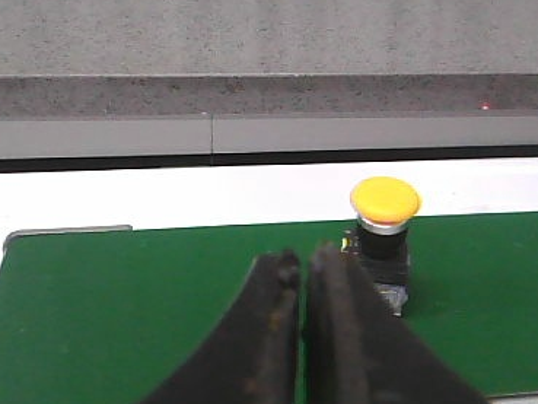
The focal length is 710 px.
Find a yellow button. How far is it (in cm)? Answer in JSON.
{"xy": [385, 200], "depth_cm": 37.8}
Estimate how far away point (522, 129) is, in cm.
68.8
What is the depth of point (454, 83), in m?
0.637
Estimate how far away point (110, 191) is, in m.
0.616
